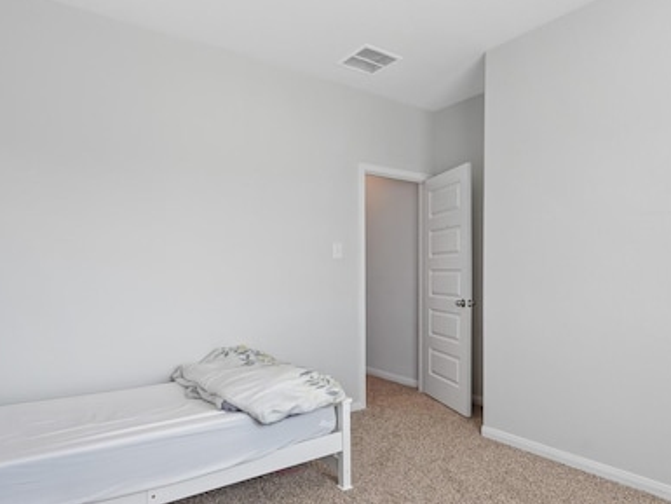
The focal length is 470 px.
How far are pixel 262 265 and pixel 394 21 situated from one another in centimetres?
178

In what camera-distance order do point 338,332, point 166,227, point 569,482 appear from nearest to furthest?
point 569,482
point 166,227
point 338,332

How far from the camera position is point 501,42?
3029 millimetres

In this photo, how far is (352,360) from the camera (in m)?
3.68

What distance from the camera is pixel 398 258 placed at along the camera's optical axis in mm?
4715

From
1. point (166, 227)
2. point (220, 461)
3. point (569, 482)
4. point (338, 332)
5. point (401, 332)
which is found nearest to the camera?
point (220, 461)

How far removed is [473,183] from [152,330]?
2694 mm

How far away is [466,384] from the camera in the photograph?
352 centimetres

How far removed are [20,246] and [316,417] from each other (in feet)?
5.86

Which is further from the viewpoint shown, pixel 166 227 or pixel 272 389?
pixel 166 227

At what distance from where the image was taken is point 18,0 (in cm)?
253

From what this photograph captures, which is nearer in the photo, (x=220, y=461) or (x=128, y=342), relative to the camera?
(x=220, y=461)

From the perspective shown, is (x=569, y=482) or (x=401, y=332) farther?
(x=401, y=332)

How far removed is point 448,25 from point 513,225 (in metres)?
1.30

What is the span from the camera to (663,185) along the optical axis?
2.28 meters

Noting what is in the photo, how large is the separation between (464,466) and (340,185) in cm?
216

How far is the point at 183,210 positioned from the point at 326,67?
1.47 metres

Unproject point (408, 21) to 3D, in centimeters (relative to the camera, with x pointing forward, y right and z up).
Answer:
(279, 44, 137)

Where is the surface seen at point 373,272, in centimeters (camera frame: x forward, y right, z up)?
(498, 42, -23)

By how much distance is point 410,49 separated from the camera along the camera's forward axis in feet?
10.2

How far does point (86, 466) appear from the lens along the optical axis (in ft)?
5.84

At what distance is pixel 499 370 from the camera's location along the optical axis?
10.0 feet

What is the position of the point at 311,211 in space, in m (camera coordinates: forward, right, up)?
(3.52, -0.18, 0.30)
